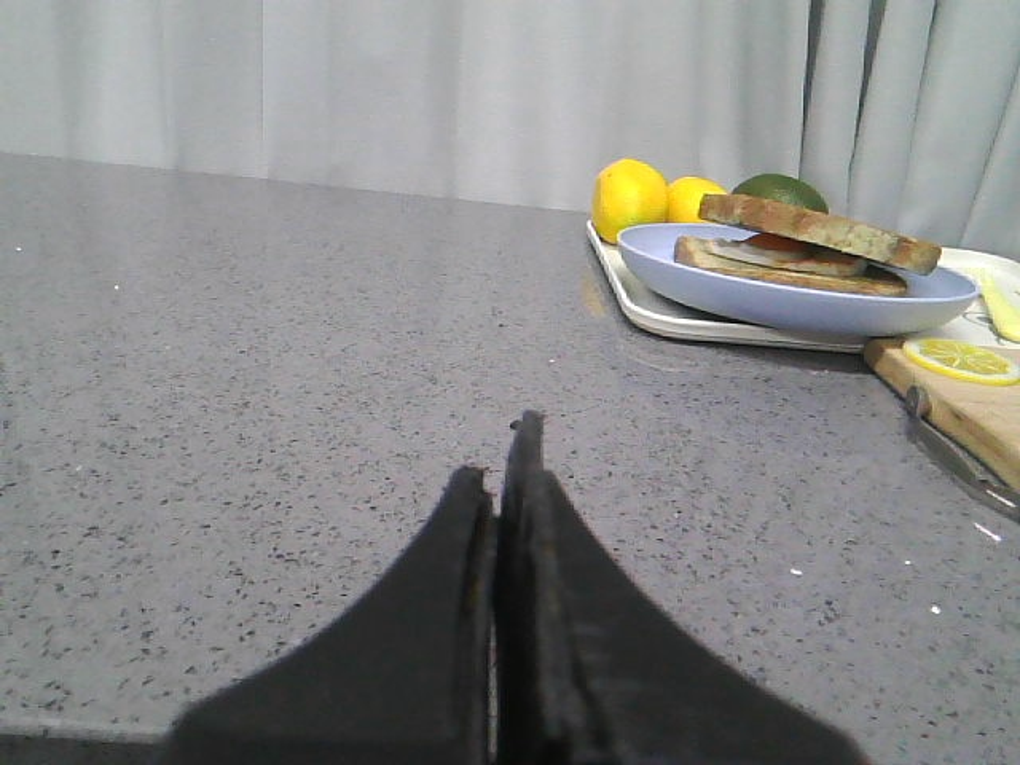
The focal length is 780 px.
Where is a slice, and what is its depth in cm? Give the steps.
Pixel: (692, 251)
Endpoints: (674, 250), (905, 289)
Apparent span = √((905 − 674)² + (289 − 250)²) = 234 px
Actual span ≈ 15.5 cm
Depth = focal length × actual span ÷ apparent span = 780 × 15.5 ÷ 234 = 51.7 cm
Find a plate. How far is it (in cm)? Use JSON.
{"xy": [837, 317], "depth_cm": 43.1}
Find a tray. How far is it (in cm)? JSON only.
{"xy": [649, 311], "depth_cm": 48.5}
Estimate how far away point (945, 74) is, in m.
0.749
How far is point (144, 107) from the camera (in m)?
0.741
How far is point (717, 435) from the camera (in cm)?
35.4
